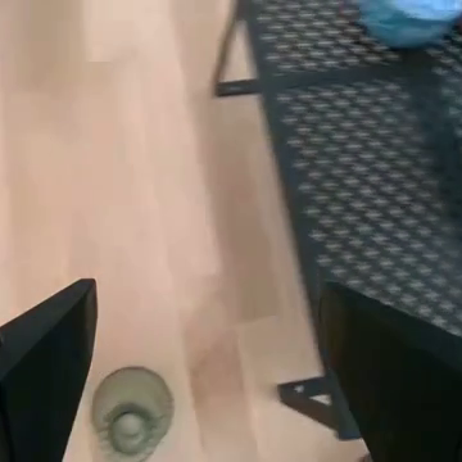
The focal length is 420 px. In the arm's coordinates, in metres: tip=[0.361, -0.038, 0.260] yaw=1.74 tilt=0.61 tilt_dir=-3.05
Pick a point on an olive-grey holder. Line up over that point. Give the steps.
Olive-grey holder: at (132, 410)
Going straight down, the gripper lands at: (169, 327)
Gap right in the image ~ -0.031 m
Gap up in the image ~ -0.066 m
Image right, in the arm's axes = (cos(yaw), sin(yaw)) = (cos(1.74), sin(1.74)) = (-0.168, 0.986)
Image up, in the arm's axes = (-sin(yaw), cos(yaw)) = (-0.986, -0.168)
Move = gap right * image right + gap up * image up = -0.031 * (-0.168, 0.986) + (-0.066) * (-0.986, -0.168) = (0.070, -0.019) m
New position = tip + move = (0.361, -0.038) + (0.070, -0.019) = (0.431, -0.057) m
Length of the move = sqrt(0.070**2 + (-0.019)**2) = 0.073 m
Lined up to begin with (within 0.02 m)? 0.073 >= 0.02, so no
